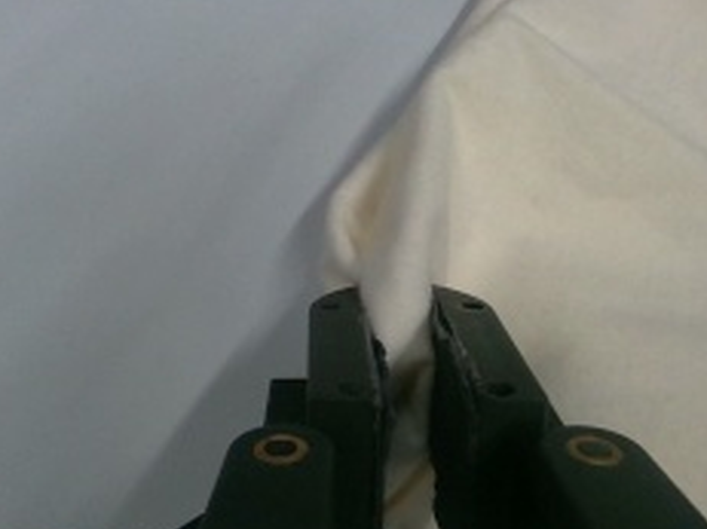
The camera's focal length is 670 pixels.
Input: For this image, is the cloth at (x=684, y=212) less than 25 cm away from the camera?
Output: Yes.
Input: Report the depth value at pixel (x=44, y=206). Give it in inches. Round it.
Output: 5 in.
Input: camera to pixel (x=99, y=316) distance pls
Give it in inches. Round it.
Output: 5 in.
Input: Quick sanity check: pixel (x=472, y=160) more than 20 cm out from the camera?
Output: No.
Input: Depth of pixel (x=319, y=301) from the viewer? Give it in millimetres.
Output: 100 mm.
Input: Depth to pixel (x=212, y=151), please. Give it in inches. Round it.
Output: 5 in.
